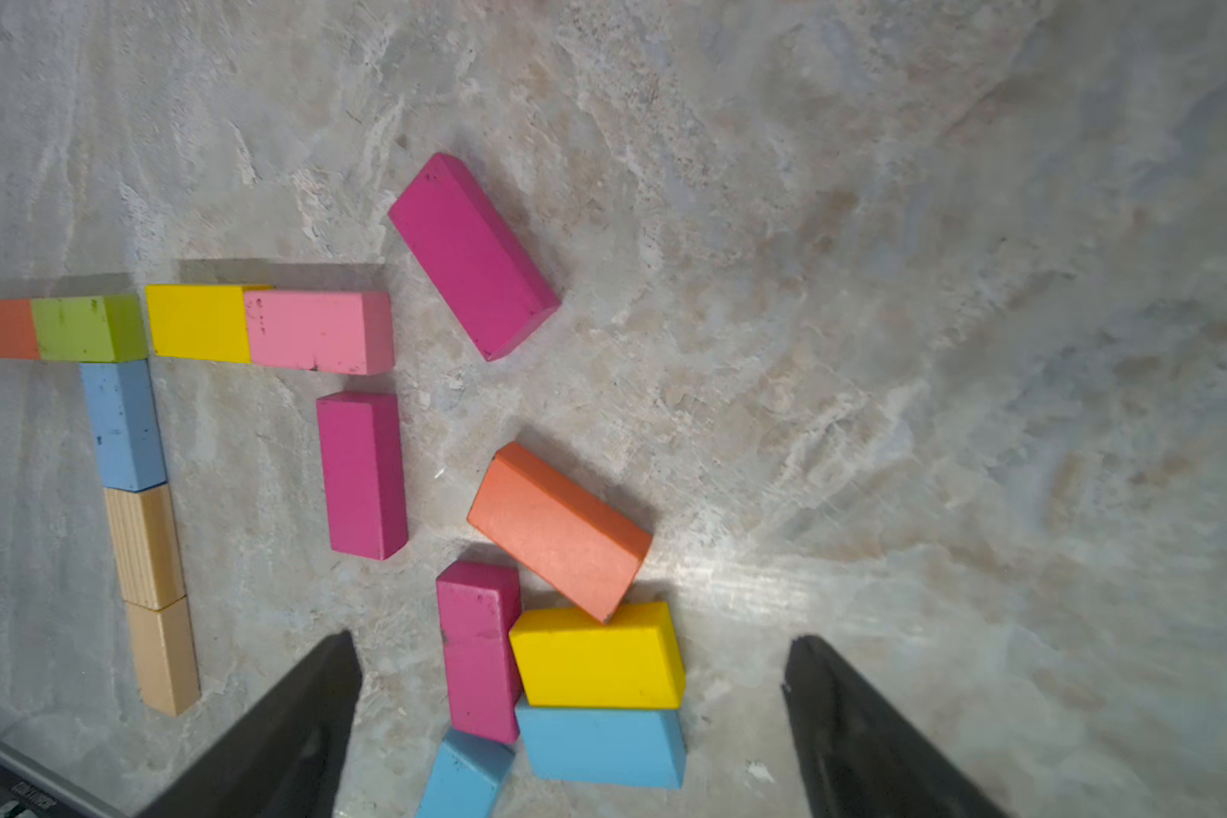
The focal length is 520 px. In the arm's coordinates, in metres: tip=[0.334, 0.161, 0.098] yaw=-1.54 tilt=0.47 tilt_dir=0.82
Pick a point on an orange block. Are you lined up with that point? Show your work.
Orange block: at (564, 534)
Going straight down, the gripper lands at: (673, 492)
Offset right in the image: about -0.033 m
Offset up in the image: about -0.014 m
Image right, in the arm's axes = (cos(yaw), sin(yaw)) = (cos(-1.54), sin(-1.54)) = (0.031, -1.000)
Image up, in the arm's axes = (-sin(yaw), cos(yaw)) = (1.000, 0.031)
Move = offset right * image right + offset up * image up = -0.033 * (0.031, -1.000) + (-0.014) * (1.000, 0.031) = (-0.015, 0.033) m
Target = tip + move = (0.334, 0.161) + (-0.015, 0.033) = (0.319, 0.194) m
Length of the move = sqrt((-0.015)^2 + 0.033^2) = 0.036 m
Lined up (within 0.02 m)? 0.036 >= 0.02, so no
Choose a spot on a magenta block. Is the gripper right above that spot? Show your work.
Magenta block: at (477, 589)
Going straight down, the gripper lands at: (673, 492)
Offset right in the image: about -0.069 m
Offset up in the image: about -0.041 m
Image right, in the arm's axes = (cos(yaw), sin(yaw)) = (cos(-1.54), sin(-1.54)) = (0.031, -1.000)
Image up, in the arm's axes = (-sin(yaw), cos(yaw)) = (1.000, 0.031)
Move = offset right * image right + offset up * image up = -0.069 * (0.031, -1.000) + (-0.041) * (1.000, 0.031) = (-0.043, 0.068) m
Target = tip + move = (0.334, 0.161) + (-0.043, 0.068) = (0.291, 0.229) m
Length of the move = sqrt((-0.043)^2 + 0.068^2) = 0.080 m
Lined up (within 0.02 m)? 0.080 >= 0.02, so no
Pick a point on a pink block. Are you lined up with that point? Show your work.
Pink block: at (482, 270)
Going straight down, the gripper lands at: (673, 492)
Offset right in the image: about -0.062 m
Offset up in the image: about 0.069 m
Image right, in the arm's axes = (cos(yaw), sin(yaw)) = (cos(-1.54), sin(-1.54)) = (0.031, -1.000)
Image up, in the arm's axes = (-sin(yaw), cos(yaw)) = (1.000, 0.031)
Move = offset right * image right + offset up * image up = -0.062 * (0.031, -1.000) + 0.069 * (1.000, 0.031) = (0.067, 0.064) m
Target = tip + move = (0.334, 0.161) + (0.067, 0.064) = (0.401, 0.225) m
Length of the move = sqrt(0.067^2 + 0.064^2) = 0.093 m
Lined up (within 0.02 m)? 0.093 >= 0.02, so no
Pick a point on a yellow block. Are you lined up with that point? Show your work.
Yellow block: at (585, 663)
Going straight down, the gripper lands at: (673, 492)
Offset right in the image: about -0.027 m
Offset up in the image: about -0.059 m
Image right, in the arm's axes = (cos(yaw), sin(yaw)) = (cos(-1.54), sin(-1.54)) = (0.031, -1.000)
Image up, in the arm's axes = (-sin(yaw), cos(yaw)) = (1.000, 0.031)
Move = offset right * image right + offset up * image up = -0.027 * (0.031, -1.000) + (-0.059) * (1.000, 0.031) = (-0.060, 0.025) m
Target = tip + move = (0.334, 0.161) + (-0.060, 0.025) = (0.274, 0.186) m
Length of the move = sqrt((-0.060)^2 + 0.025^2) = 0.065 m
Lined up (within 0.02 m)? 0.065 >= 0.02, so no
